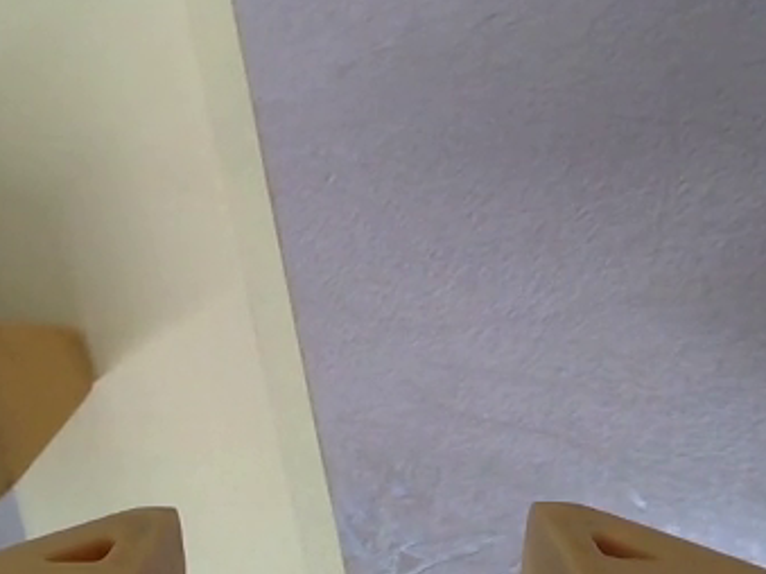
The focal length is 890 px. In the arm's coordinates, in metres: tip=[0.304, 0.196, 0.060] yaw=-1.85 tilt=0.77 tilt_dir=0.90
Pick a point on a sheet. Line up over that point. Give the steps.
Sheet: pixel (84, 96)
Spot straight below the gripper: (584, 405)
Gap right in the image ≈ -0.126 m
Gap up in the image ≈ 0.041 m
Image right, in the arm's axes = (cos(yaw), sin(yaw)) = (cos(-1.85), sin(-1.85)) = (-0.276, -0.961)
Image up, in the arm's axes = (-sin(yaw), cos(yaw)) = (0.961, -0.276)
Move = gap right * image right + gap up * image up = -0.126 * (-0.276, -0.961) + 0.041 * (0.961, -0.276) = (0.074, 0.110) m
New position = tip + move = (0.304, 0.196) + (0.074, 0.110) = (0.378, 0.306) m
Length of the move = sqrt(0.074^2 + 0.110^2) = 0.133 m
Lined up before the move (within 0.02 m)? 0.133 >= 0.02, so no
